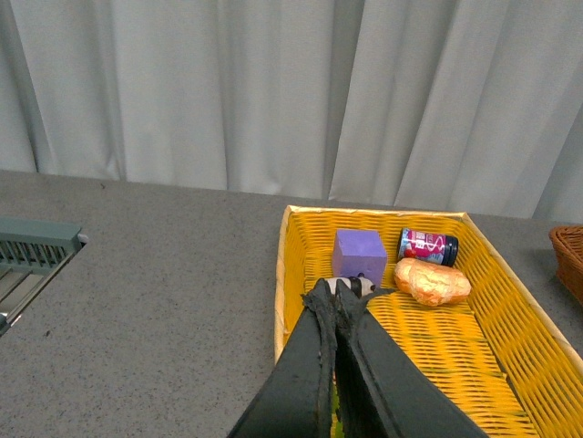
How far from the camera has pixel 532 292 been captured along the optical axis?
523 millimetres

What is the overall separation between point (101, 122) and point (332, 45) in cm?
44.6

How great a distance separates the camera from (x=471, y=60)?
1.789ft

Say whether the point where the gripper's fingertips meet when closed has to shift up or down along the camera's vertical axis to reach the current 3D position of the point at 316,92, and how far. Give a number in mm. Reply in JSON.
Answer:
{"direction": "up", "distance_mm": 235}

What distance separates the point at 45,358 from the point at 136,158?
0.41 meters

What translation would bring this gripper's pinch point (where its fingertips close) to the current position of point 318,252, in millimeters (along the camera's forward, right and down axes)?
(461, 32, 25)

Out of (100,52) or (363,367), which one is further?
(100,52)

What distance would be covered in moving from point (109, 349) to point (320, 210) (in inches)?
13.17

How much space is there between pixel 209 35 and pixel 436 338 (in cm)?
54.9

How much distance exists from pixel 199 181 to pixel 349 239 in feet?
1.18

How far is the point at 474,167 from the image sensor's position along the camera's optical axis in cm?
65.7

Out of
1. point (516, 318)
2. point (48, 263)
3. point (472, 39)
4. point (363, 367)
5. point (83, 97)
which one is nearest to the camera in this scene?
point (363, 367)

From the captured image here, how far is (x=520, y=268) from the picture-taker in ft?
1.87

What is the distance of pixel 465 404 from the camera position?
366mm

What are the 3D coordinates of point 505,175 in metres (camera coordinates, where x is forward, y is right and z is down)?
(0.657, 0.390, -0.088)

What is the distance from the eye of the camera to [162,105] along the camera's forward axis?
63.5cm

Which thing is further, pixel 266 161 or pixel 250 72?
pixel 266 161

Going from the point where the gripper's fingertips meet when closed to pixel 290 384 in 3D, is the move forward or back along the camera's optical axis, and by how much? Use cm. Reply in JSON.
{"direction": "back", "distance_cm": 3.9}

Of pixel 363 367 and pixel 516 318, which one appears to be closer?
pixel 363 367

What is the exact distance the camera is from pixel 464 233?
1.793ft

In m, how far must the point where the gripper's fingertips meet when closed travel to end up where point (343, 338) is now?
0.02

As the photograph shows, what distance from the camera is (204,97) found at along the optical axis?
0.62 metres

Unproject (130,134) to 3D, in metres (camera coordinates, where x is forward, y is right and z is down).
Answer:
(0.674, -0.299, -0.166)

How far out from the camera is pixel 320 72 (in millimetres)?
581

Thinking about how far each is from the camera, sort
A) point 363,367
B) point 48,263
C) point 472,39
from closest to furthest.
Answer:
1. point 363,367
2. point 472,39
3. point 48,263

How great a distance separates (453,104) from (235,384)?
0.52m

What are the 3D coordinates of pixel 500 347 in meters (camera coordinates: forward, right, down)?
(0.416, 0.242, 0.142)
